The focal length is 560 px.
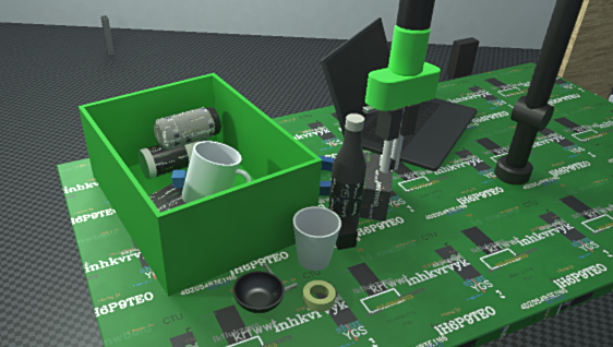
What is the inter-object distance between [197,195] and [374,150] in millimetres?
470

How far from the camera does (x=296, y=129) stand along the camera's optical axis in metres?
1.371

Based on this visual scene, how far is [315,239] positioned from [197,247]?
193mm

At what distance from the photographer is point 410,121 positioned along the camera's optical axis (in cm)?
77.6

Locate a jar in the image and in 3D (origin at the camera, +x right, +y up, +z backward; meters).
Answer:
[187, 128], at (-0.243, 0.092, -1.124)

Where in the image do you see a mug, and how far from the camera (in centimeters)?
[209, 172], 97.2 centimeters

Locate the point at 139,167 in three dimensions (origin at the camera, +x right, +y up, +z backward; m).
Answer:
(-0.367, 0.013, -1.198)

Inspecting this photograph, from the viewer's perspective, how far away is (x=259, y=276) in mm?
928

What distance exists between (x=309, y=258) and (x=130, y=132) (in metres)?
0.487

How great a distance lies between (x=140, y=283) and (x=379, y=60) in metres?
0.854

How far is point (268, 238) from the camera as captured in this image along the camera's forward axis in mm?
979

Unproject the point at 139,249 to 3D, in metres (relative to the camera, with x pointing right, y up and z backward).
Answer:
(-0.304, -0.138, -0.988)

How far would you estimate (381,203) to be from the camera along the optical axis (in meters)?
1.075

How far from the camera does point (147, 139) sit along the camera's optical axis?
1.192 m

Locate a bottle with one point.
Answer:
(349,172)

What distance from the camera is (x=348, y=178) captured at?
38.94 inches

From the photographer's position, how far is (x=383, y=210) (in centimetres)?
108.3

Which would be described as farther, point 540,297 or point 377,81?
point 540,297

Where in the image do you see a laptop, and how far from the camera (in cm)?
(350, 95), 133.6 cm

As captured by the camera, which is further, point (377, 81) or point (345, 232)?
point (345, 232)
